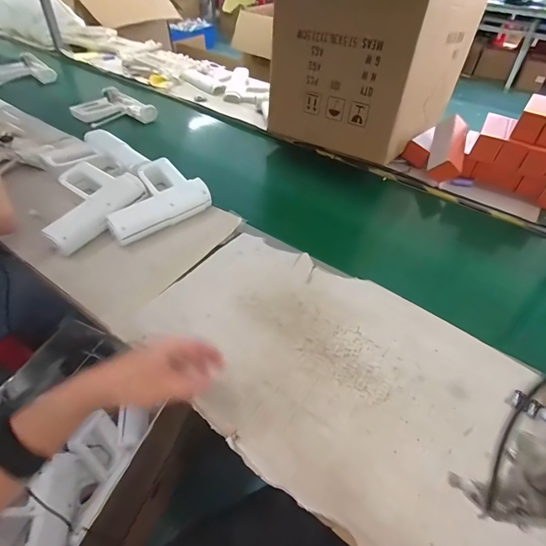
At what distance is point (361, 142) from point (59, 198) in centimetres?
72.2

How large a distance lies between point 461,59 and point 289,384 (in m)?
1.080

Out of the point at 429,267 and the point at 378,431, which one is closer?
the point at 378,431

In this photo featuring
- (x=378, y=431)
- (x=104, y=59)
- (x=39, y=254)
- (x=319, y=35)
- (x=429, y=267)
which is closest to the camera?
(x=378, y=431)

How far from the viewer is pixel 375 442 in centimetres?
46.0

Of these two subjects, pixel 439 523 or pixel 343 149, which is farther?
pixel 343 149

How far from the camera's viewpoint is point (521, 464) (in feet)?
0.662

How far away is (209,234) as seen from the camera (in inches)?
28.30

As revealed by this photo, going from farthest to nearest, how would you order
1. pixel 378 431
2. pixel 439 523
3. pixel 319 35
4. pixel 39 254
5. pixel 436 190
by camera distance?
pixel 436 190 → pixel 319 35 → pixel 39 254 → pixel 378 431 → pixel 439 523

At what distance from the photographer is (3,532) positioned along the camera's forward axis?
2.274 ft

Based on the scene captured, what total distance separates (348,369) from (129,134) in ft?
3.601

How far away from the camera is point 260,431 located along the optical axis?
467 millimetres

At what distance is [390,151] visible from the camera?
33.36 inches

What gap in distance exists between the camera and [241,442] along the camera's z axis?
1.499 feet

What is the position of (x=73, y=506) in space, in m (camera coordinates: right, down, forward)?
(-0.394, 0.462, 0.708)

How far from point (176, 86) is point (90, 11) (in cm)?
134.2

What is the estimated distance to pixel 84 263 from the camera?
688 millimetres

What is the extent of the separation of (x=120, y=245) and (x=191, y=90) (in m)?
0.927

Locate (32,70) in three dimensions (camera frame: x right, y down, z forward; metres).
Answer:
(-0.928, -0.779, 1.334)

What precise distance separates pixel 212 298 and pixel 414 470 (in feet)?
1.263

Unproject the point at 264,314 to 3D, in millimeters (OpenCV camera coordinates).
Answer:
(-14, 71, 593)

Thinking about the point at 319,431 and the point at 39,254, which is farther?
the point at 39,254

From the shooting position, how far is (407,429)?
46.8cm
